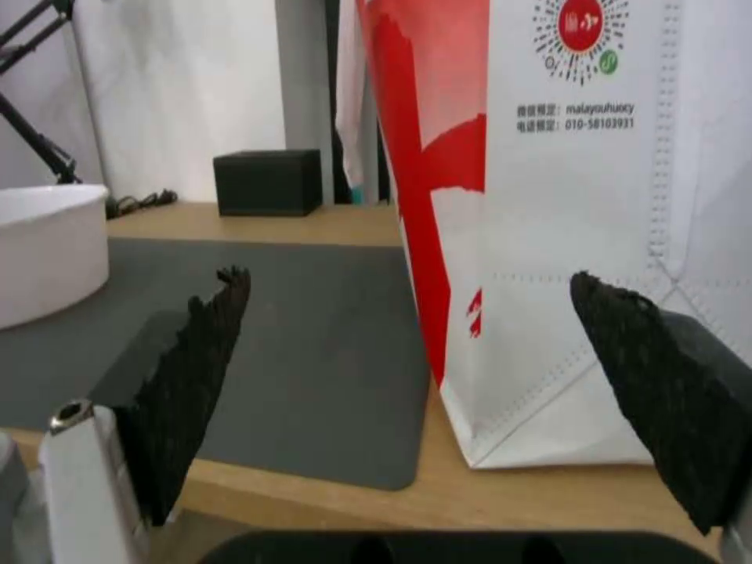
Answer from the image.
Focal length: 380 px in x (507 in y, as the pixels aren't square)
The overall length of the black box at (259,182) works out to 22.3 cm.
